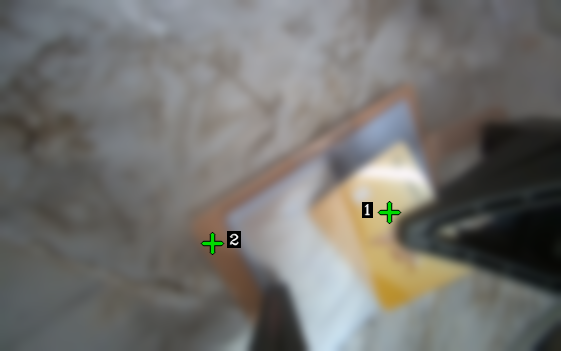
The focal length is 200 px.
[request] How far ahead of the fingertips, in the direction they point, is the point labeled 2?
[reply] 0.7cm
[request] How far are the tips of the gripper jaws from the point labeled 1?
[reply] 6.9cm
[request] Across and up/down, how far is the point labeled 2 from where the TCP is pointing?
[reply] Left 3.0cm, up 2.4cm
